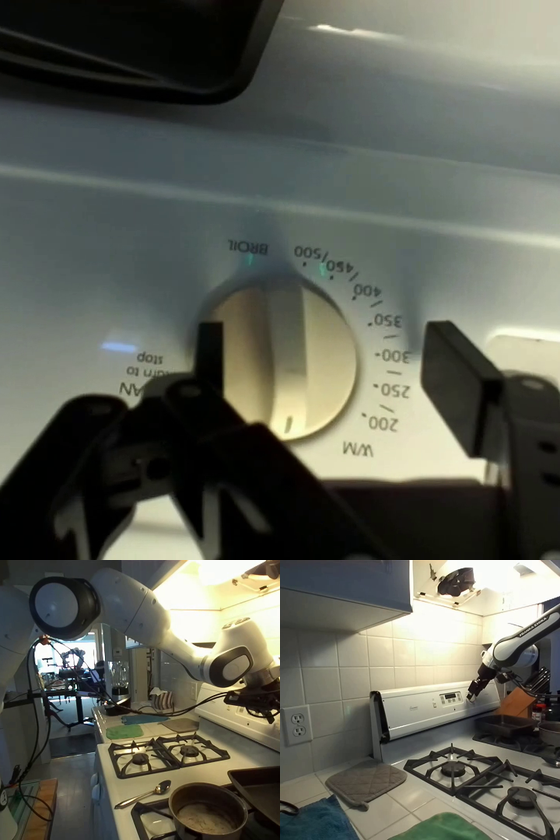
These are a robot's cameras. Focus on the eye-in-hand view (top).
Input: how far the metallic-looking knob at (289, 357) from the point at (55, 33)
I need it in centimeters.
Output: 16.2 cm
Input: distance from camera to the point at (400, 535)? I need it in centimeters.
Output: 8.6 cm
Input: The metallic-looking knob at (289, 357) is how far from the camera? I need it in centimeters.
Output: 16.9 cm
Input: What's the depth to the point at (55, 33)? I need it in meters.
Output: 0.222 m
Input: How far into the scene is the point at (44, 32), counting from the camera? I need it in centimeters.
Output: 22.1 cm
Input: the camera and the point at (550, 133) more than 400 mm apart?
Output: no
